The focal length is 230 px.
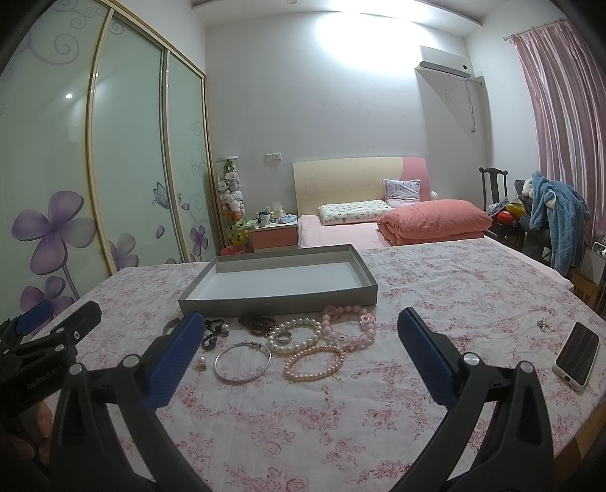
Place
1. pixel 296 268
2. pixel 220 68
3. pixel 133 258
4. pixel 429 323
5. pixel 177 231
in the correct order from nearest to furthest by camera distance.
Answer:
pixel 429 323
pixel 296 268
pixel 133 258
pixel 177 231
pixel 220 68

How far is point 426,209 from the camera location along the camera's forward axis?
1.295m

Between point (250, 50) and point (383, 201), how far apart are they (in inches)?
90.40

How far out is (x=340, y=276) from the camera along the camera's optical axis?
455mm

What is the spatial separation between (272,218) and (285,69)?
5.505 feet

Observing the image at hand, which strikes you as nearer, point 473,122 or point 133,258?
point 133,258

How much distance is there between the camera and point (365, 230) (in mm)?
1766

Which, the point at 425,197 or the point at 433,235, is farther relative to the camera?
the point at 425,197

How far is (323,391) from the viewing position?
20.6 centimetres

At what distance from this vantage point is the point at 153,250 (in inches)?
51.41

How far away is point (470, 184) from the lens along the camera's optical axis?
232.7 cm

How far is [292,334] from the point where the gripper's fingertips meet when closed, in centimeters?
19.4

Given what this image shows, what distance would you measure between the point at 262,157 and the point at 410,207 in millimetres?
1593

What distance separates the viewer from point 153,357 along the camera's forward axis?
66 mm

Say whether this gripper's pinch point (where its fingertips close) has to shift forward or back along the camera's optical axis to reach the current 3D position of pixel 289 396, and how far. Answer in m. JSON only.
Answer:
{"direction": "forward", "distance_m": 0.074}

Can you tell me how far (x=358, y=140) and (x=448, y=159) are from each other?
1158 millimetres

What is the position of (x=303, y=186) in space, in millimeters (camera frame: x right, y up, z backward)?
(20, 622, -2319)

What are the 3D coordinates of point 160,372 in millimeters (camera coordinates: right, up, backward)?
(-50, -45, -63)

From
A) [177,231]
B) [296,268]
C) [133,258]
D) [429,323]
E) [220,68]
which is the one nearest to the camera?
[429,323]

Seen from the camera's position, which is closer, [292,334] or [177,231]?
[292,334]

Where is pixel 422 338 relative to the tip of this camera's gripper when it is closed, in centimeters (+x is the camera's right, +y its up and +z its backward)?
(4.8, -0.1, 4.9)

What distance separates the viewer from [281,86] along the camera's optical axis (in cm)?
205.7

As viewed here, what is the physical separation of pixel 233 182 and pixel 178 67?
133.1 centimetres

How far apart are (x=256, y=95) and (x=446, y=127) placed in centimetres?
223.8

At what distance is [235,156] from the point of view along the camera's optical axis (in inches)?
85.01

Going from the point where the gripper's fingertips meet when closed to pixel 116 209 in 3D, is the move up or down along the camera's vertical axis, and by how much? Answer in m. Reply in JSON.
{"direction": "up", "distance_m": 0.243}

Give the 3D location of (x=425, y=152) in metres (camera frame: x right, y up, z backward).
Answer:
(1.412, 1.088, -2.245)
